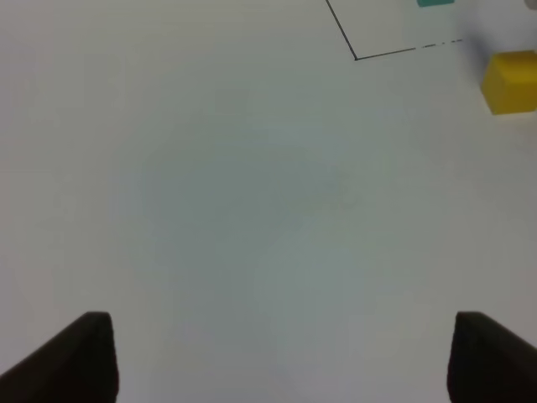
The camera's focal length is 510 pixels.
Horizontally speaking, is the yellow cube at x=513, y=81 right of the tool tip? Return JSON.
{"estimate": true}

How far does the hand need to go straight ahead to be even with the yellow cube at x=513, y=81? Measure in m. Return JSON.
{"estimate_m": 0.368}

